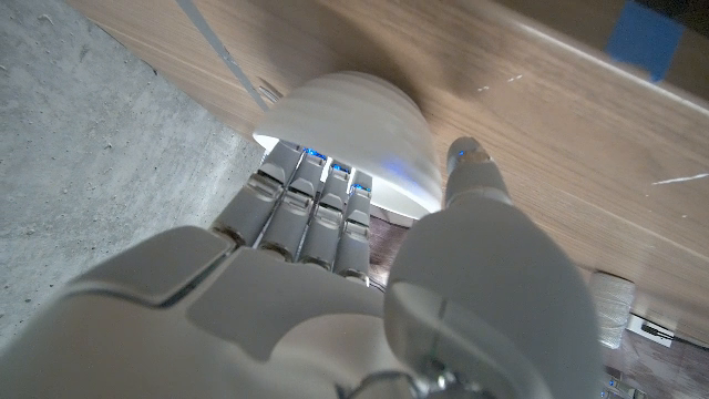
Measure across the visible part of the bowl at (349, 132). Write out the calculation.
Physical size ≈ 9.4 cm
Opposite edges: (287, 95), (440, 174)
Size in pixels = √((440 − 287)² + (174 − 95)²) = 172 px
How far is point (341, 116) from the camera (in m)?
0.12
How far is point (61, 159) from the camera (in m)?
0.34
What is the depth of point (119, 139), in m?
0.41
